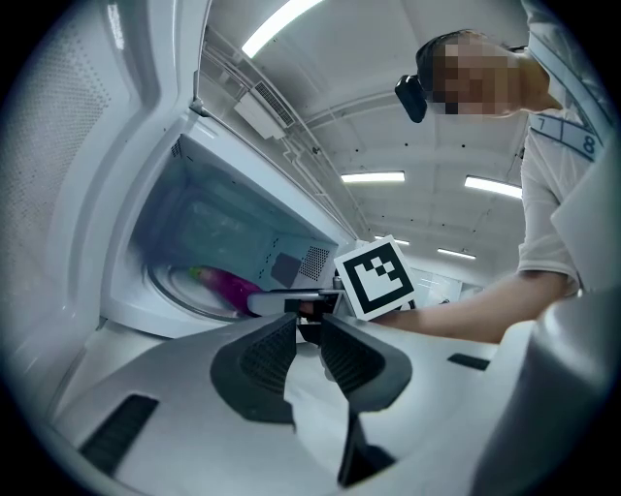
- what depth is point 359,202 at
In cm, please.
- 475.2 cm.
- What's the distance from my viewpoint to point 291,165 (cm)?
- 327.7 cm.
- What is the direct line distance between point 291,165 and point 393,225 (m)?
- 4.224 m.
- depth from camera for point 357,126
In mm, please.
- 2287 mm.
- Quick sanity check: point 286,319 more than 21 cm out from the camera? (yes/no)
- No.
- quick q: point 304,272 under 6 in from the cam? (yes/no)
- No.
